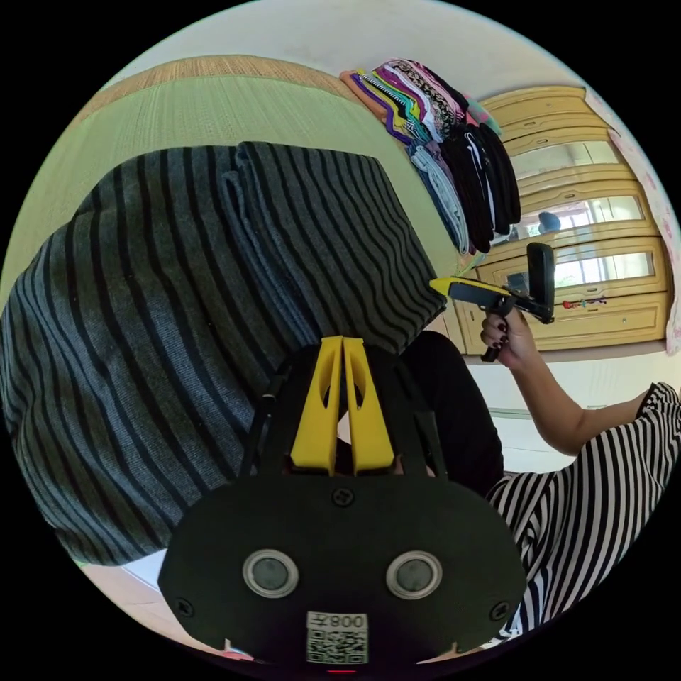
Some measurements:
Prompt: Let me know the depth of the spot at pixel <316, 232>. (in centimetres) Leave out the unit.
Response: 19.9

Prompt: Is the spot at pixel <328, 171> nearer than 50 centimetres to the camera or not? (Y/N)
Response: Y

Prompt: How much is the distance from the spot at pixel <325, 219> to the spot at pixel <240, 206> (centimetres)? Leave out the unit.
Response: 9.7

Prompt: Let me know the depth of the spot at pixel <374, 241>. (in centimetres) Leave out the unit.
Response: 24.8

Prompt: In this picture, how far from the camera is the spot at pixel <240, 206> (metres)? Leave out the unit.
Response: 0.162

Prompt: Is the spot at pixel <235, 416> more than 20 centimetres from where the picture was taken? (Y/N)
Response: N

